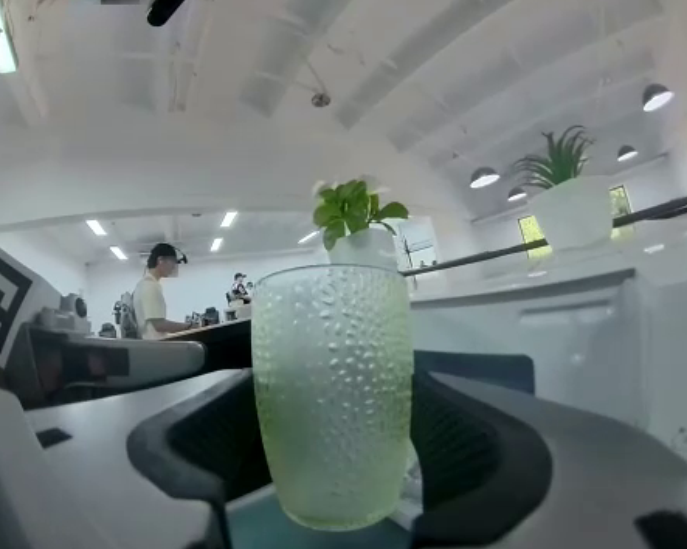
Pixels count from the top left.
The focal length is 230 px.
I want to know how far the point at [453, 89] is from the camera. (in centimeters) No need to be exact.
Roughly 273cm.
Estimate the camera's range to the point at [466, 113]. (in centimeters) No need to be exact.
Roughly 313cm.
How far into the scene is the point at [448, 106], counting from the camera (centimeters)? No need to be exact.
Roughly 304cm.
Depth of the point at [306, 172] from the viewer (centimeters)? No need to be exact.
Roughly 324cm.
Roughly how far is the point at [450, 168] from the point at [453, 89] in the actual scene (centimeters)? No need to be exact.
Roughly 186cm.
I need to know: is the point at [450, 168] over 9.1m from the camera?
No.
